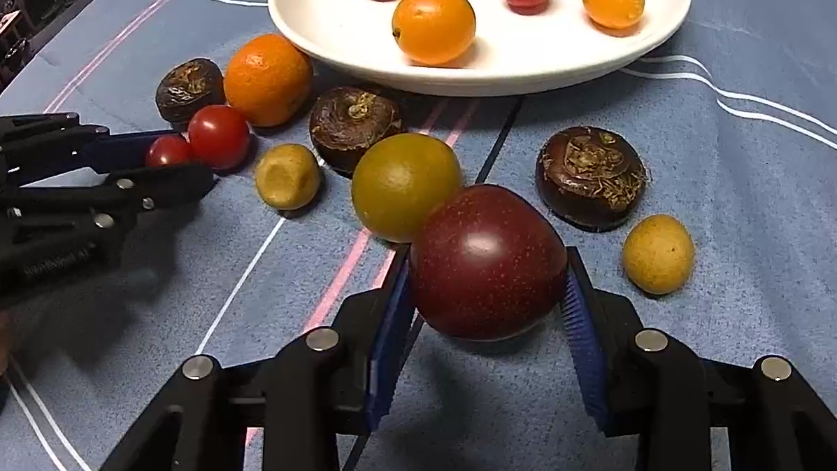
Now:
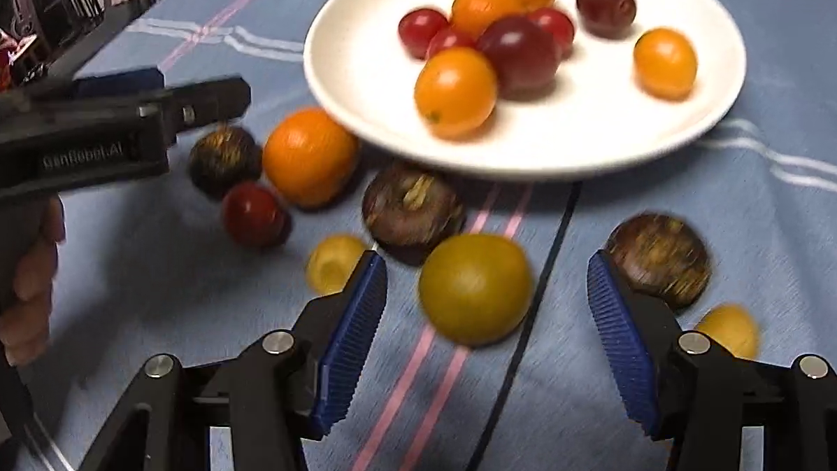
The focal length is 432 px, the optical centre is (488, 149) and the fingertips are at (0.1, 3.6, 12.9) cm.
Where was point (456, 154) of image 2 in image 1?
[403, 71]
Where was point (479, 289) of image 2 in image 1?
[407, 184]
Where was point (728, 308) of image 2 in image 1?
[662, 219]
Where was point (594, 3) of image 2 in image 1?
out of view
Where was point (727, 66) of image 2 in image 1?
[673, 3]
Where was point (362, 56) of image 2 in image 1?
out of view
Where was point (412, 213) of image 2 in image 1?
[354, 123]
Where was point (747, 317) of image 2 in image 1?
[682, 230]
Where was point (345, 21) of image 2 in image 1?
out of view
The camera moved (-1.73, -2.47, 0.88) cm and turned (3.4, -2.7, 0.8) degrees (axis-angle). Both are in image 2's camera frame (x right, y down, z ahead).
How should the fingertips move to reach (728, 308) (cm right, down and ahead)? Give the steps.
Same point in image 1: (662, 219)
Lens distortion: too large to triangulate
Depth ≈ 12.5 cm
Right of the camera ≈ 8.3 cm
Down from the camera ≈ 5.5 cm
From the fingertips = (right, down, depth) − fingertips = (8.3, 5.5, 12.5) − (0.1, 3.6, 12.9) = (8.2, 1.9, -0.4) cm
Between the fingers? no
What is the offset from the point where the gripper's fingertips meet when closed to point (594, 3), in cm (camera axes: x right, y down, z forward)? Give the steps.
Same point in image 1: out of view, so can't triangulate
Depth ≈ 24.5 cm
Right of the camera ≈ 6.4 cm
Down from the camera ≈ -8.8 cm
From the fingertips = (right, down, depth) − fingertips = (6.4, -8.8, 24.5) − (0.1, 3.6, 12.9) = (6.3, -12.4, 11.6) cm
Between the fingers? no
